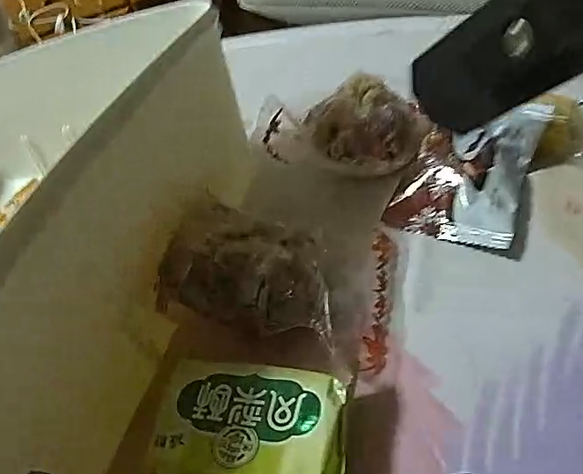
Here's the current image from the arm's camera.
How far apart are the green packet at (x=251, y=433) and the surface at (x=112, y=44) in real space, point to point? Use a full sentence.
From the green packet at (x=251, y=433) to the surface at (x=112, y=44) it is 19.2 cm.
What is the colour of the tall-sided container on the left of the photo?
Cream or off-white
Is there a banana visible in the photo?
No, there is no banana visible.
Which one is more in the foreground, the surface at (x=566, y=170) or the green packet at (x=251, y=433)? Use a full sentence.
For the surface at (x=566, y=170) versus the green packet at (x=251, y=433), closer to the camera is the green packet at (x=251, y=433).
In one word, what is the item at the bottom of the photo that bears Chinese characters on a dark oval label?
Packet
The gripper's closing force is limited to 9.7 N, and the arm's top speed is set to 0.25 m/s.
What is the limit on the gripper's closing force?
9.7 N
